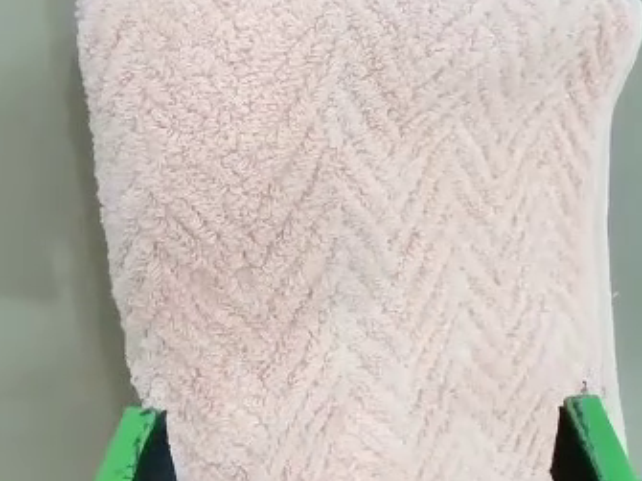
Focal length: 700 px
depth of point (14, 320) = 19.8 centimeters
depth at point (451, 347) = 21.6 centimeters
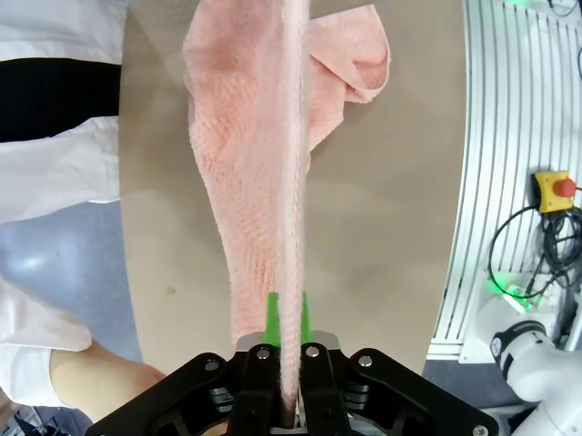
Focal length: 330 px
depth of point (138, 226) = 57.4 centimeters
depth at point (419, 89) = 44.1 centimeters
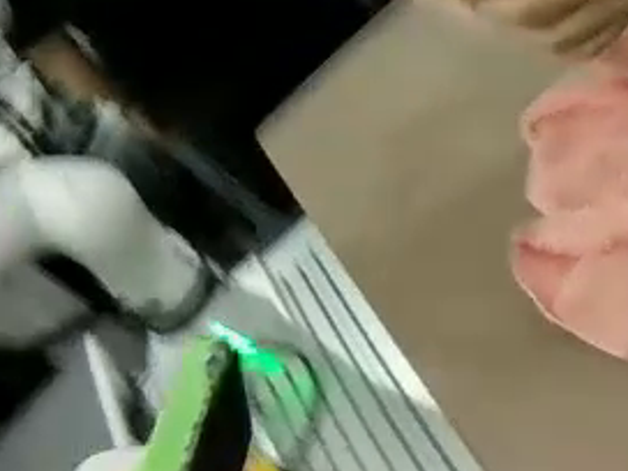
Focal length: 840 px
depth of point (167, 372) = 117.9 centimeters
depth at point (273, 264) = 131.0 centimeters
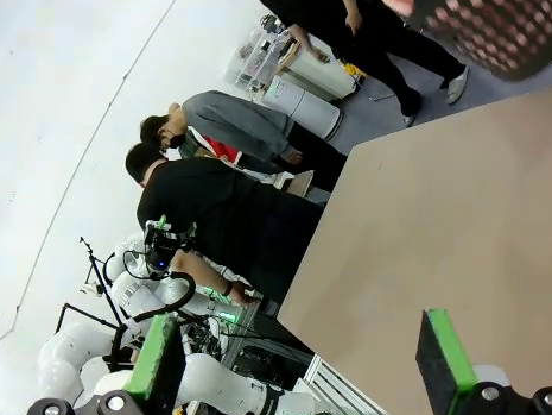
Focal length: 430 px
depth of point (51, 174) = 341.8 centimeters
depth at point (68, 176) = 346.6 centimeters
